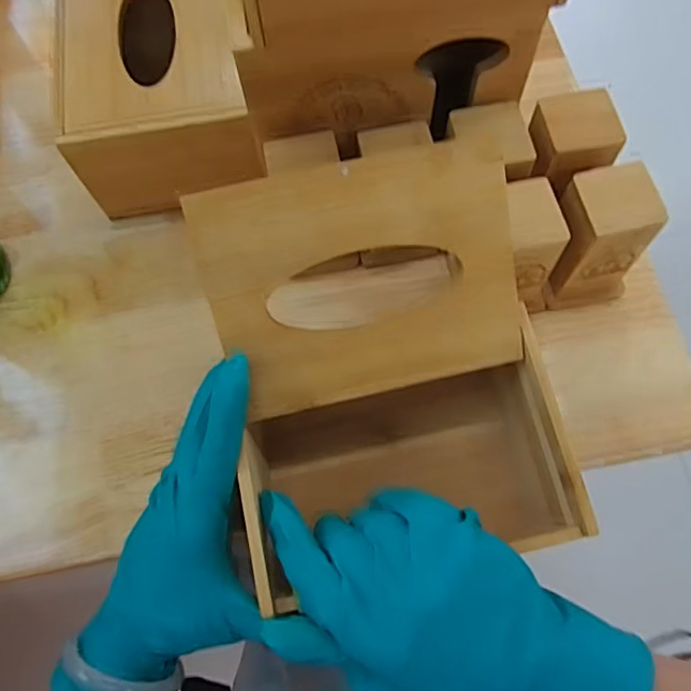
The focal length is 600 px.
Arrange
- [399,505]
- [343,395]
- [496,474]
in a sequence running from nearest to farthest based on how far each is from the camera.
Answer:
1. [399,505]
2. [343,395]
3. [496,474]

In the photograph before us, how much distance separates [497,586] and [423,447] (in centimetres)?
12.0

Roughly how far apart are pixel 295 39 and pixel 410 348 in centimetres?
16.6

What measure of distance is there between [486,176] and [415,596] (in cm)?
18.7

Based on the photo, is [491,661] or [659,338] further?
[659,338]

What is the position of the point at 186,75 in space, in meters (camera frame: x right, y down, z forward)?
(-0.101, -0.171, 0.379)

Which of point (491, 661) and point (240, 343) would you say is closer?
point (491, 661)

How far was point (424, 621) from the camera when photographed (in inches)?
9.46

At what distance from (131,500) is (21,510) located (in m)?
0.070

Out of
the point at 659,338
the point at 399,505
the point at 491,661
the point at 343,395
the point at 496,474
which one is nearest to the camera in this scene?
the point at 491,661

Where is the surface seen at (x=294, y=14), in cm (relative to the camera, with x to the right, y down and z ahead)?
(-2.5, -16.0, 28.9)

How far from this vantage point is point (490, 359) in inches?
12.16

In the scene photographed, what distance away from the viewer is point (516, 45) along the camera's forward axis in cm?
33.2

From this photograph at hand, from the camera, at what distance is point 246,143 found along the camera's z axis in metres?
0.378

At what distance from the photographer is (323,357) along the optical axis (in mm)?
301

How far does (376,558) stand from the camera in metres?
0.258

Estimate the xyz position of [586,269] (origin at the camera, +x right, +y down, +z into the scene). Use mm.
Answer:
(149, -47, 370)

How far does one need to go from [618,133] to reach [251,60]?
21.1 centimetres

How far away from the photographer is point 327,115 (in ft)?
1.170

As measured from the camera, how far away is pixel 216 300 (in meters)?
0.281

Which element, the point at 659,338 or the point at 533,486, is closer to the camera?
the point at 533,486

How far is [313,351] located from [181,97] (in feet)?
0.636

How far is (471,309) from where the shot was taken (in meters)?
0.300
